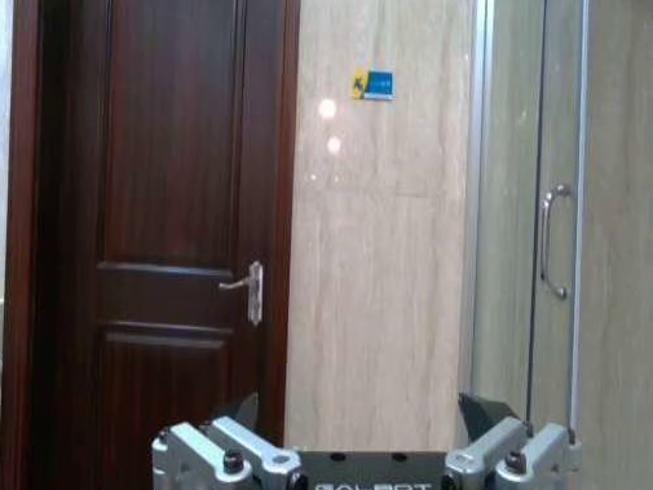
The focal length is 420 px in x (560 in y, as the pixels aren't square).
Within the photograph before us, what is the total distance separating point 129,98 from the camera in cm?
133.9

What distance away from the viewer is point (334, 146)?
122.6 centimetres

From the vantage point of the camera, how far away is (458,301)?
119.9 centimetres

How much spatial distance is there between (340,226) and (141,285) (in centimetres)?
63.6

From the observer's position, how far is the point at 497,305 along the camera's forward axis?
118.0cm

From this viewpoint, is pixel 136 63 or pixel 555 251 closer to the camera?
pixel 555 251

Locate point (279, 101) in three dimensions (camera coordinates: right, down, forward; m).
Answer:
(-0.131, -0.308, 1.221)

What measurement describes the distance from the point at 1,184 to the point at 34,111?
184mm

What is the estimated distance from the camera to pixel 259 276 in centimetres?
130.0

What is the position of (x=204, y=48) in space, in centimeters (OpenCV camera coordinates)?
(-37.7, -45.9, 134.0)

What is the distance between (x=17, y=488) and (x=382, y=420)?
3.445 feet

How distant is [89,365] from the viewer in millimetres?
1307

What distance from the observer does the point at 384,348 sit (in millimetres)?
1199

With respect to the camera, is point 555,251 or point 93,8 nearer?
point 555,251

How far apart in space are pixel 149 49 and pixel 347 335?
90.5cm

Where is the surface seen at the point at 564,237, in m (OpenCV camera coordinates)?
(0.436, -0.011, 0.755)

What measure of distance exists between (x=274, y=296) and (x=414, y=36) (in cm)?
69.6

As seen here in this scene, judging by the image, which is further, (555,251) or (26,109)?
(26,109)

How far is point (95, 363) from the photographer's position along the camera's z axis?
130.7cm

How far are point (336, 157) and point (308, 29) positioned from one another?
294 mm

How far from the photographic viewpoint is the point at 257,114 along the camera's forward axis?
1.33m
